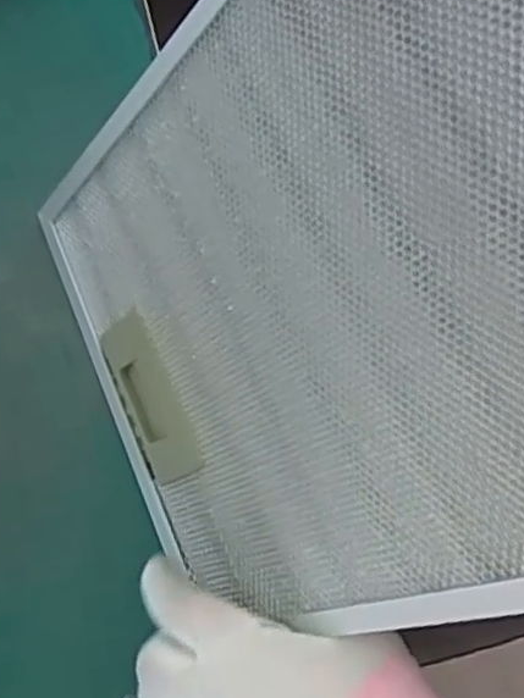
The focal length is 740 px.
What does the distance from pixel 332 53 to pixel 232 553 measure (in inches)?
9.30

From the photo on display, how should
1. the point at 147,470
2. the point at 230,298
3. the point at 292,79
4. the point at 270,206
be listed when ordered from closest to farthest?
the point at 292,79 < the point at 270,206 < the point at 230,298 < the point at 147,470

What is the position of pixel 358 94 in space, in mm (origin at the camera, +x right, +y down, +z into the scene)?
(34, -91, 257)

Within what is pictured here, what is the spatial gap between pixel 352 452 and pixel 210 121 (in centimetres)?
15.0

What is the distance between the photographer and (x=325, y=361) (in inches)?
12.11

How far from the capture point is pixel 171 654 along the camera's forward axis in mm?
348

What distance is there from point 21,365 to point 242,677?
0.684ft

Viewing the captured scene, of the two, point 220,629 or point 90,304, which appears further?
point 90,304

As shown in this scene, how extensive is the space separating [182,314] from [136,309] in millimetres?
35

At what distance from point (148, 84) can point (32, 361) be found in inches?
7.37

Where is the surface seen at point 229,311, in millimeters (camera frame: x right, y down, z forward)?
(-15, -18, 337)

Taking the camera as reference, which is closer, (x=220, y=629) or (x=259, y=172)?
(x=259, y=172)

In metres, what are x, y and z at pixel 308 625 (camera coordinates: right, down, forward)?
(0.019, 0.118, 0.344)

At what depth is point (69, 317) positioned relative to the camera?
430 millimetres

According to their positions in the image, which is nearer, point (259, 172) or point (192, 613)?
point (259, 172)

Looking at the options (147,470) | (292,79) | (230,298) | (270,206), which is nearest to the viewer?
(292,79)

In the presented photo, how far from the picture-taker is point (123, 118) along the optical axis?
0.346m

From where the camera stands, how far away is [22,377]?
0.435 m

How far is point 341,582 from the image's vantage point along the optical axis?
1.078 feet

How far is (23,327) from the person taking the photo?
17.00 inches

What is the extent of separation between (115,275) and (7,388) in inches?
4.14

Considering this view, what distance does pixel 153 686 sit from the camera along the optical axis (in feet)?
1.142

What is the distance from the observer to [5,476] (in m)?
0.443
